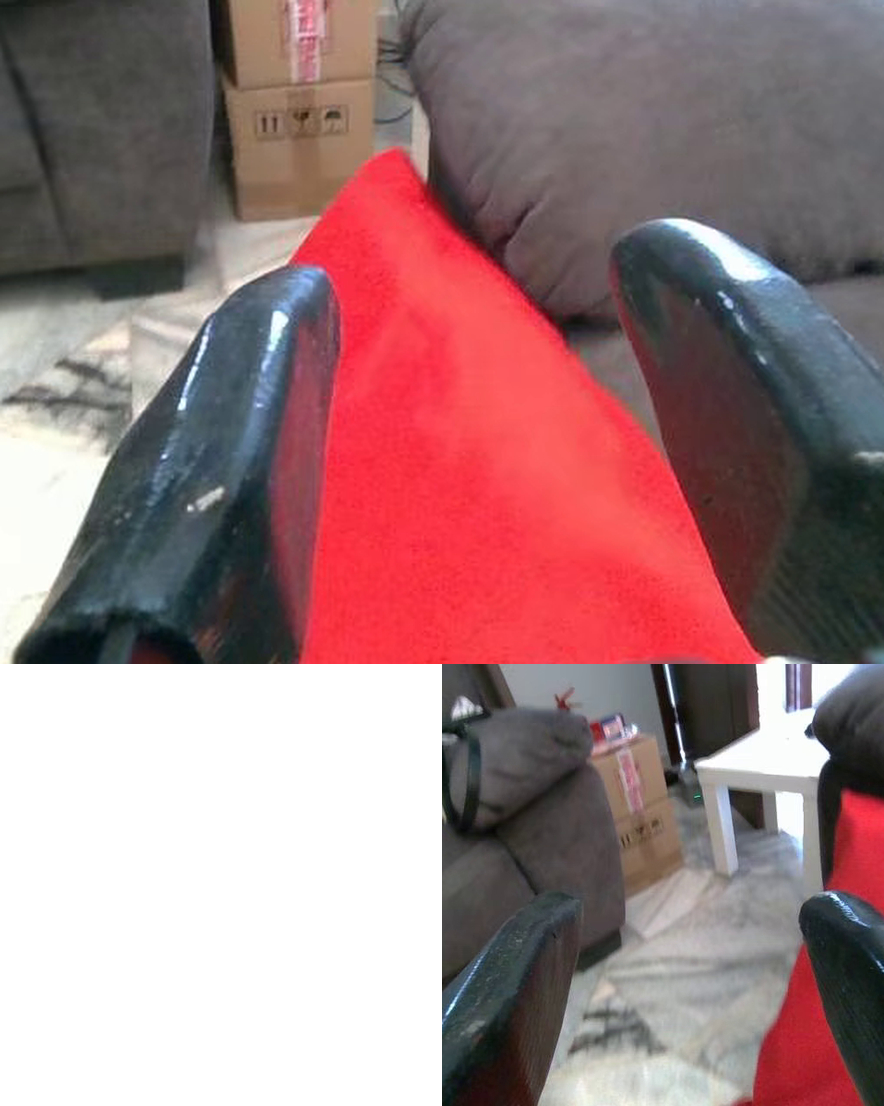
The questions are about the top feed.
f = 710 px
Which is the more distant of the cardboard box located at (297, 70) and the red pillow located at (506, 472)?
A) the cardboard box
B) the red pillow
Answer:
A)
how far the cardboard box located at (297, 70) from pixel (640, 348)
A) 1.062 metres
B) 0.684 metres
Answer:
A)
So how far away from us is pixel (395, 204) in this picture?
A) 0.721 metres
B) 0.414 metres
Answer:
B)
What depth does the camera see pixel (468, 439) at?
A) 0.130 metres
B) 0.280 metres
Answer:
B)
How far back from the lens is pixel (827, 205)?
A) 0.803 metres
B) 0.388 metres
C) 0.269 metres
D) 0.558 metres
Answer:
B)
